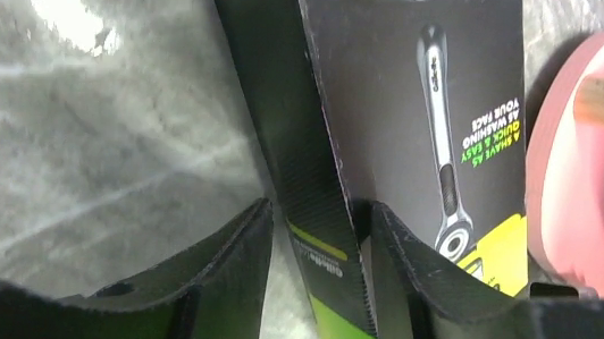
Suppose the image is cut down the middle and the two halves trade places. Would the part of the pink board at column 601, row 184 then sit in the left-hand half? Answer: Yes
Which vertical rule-of-thirds line is the pink board at column 601, row 184 nearer to: left or right? Answer: Right
